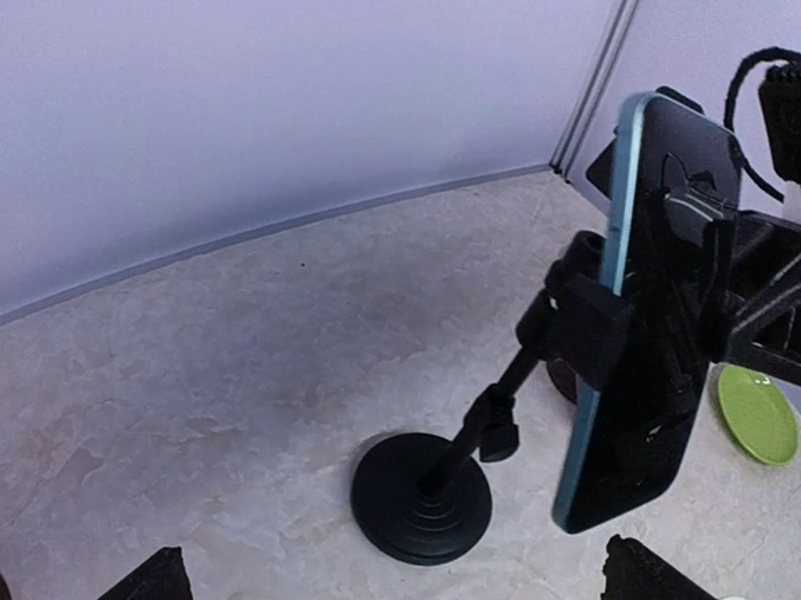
1. Sweeping sideways from the photo's centre, which direction gets you to the edge without ever passing the phone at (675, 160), left or right?
Left
2. Looking through the wrist camera, on which side of the gripper would you find the phone: left or right?
Right
